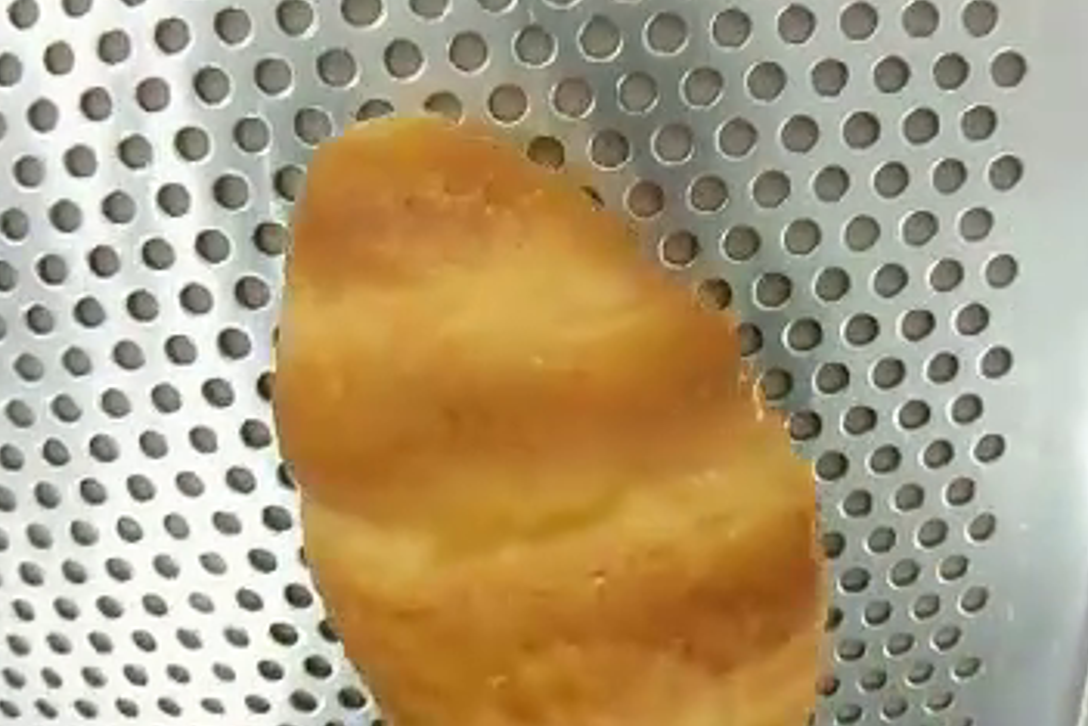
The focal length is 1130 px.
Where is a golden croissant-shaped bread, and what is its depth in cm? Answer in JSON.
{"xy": [562, 532], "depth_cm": 10.0}
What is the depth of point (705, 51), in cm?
13.5
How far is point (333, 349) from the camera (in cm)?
10.4
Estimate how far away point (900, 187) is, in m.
0.14
